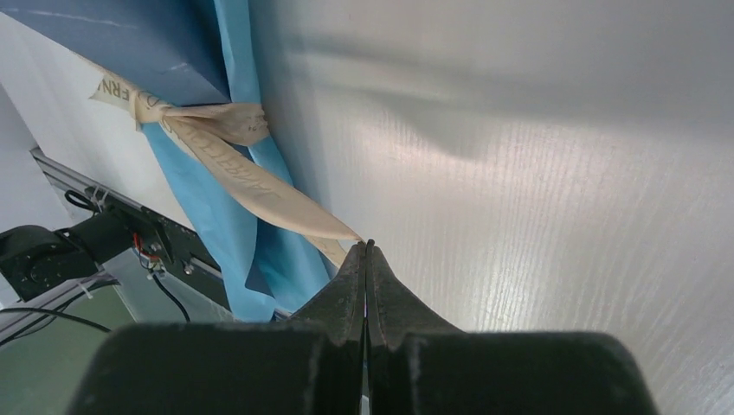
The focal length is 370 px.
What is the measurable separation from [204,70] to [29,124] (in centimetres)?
59.1

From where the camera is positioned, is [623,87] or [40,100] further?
[40,100]

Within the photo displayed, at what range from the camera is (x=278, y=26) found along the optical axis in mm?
213

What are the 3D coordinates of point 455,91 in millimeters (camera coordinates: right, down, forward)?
(40, -54, 174)

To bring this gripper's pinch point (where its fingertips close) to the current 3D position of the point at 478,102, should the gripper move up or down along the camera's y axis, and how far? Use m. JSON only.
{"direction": "up", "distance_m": 0.065}

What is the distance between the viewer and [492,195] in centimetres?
19.2

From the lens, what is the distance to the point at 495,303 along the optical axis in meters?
0.228

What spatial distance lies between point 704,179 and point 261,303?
0.980ft

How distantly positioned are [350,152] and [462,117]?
0.078 meters

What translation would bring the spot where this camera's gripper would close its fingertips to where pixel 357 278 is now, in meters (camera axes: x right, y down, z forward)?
(-0.002, 0.003, -0.046)

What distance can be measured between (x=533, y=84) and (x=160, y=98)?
0.209 meters

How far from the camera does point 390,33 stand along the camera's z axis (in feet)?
0.581

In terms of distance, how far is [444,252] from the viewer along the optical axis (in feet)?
0.757

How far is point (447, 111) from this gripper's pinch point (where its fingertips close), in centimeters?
8.2

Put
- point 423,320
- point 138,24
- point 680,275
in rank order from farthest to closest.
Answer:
1. point 138,24
2. point 680,275
3. point 423,320

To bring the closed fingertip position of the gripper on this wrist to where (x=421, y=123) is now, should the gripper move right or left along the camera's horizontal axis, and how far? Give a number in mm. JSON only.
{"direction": "right", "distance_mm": 28}

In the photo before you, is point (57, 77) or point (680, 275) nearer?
point (680, 275)

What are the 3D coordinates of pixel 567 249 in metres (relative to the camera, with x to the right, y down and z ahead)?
(0.097, 0.021, 0.183)

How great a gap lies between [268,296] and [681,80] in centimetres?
29.1

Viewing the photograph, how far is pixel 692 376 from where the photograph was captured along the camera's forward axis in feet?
0.593

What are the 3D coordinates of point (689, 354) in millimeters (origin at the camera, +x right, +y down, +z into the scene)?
(152, 70, 176)

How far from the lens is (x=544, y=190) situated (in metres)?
0.175

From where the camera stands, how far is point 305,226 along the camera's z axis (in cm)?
16.1

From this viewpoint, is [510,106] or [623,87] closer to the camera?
[623,87]

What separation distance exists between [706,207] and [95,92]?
0.500 metres

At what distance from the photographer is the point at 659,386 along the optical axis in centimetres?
19.4

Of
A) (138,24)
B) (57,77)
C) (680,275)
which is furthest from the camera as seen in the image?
(57,77)
